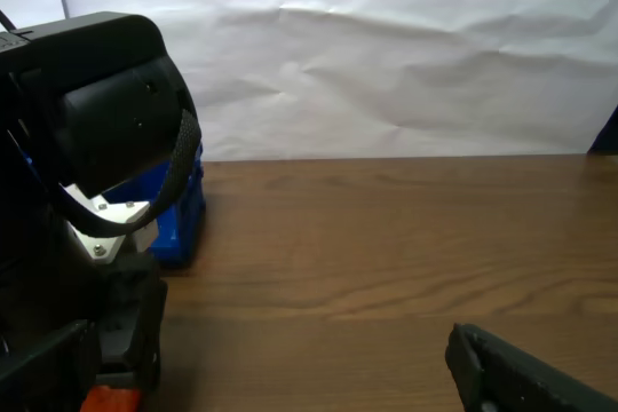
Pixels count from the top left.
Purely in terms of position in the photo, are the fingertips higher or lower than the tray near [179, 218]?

lower

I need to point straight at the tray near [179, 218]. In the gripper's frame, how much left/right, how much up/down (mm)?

left 100 millimetres, down 105 millimetres

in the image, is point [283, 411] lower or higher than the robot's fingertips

lower

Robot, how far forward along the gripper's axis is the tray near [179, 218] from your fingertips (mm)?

about 241 millimetres

